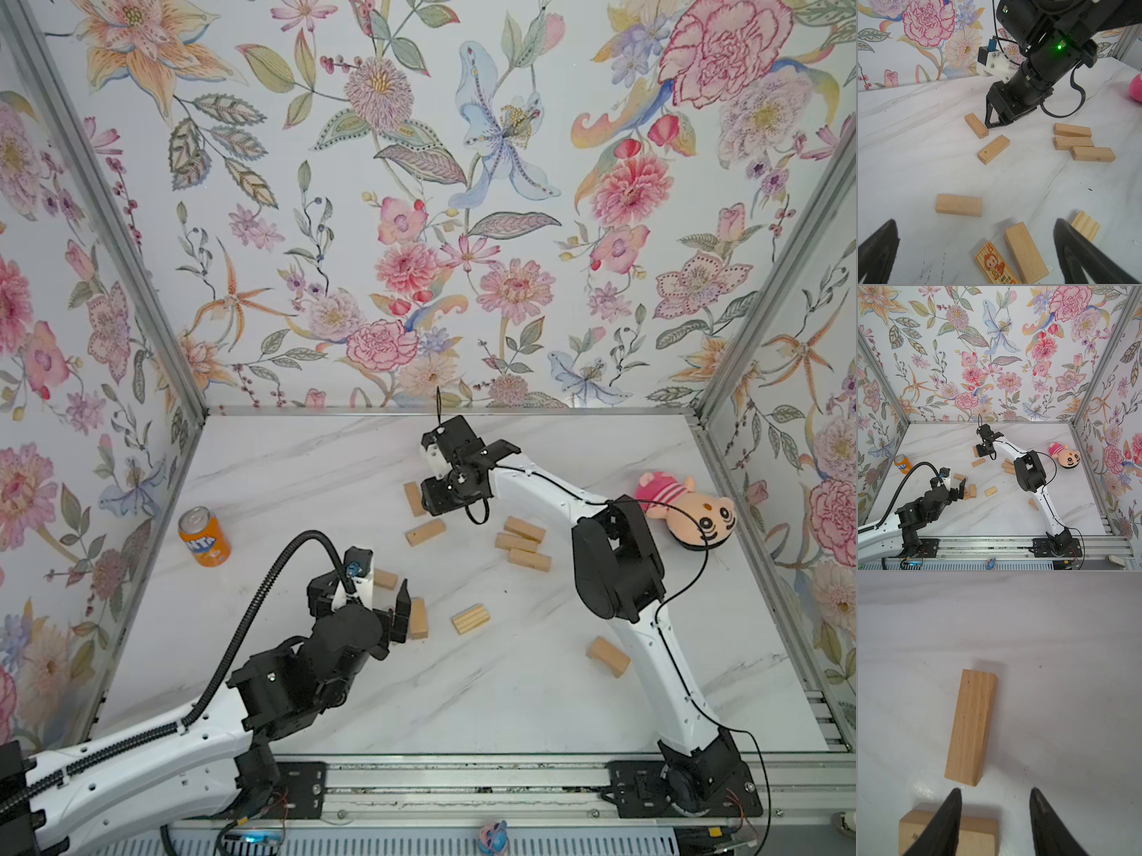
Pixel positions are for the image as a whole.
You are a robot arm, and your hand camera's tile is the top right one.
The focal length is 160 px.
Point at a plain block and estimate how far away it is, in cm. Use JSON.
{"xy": [1025, 251], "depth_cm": 20.3}
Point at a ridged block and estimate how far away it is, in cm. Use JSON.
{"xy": [1085, 225], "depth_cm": 23.6}
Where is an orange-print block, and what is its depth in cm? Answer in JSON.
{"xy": [993, 264], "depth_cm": 20.7}
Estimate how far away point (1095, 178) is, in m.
0.301
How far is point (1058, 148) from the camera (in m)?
0.345
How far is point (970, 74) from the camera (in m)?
0.616
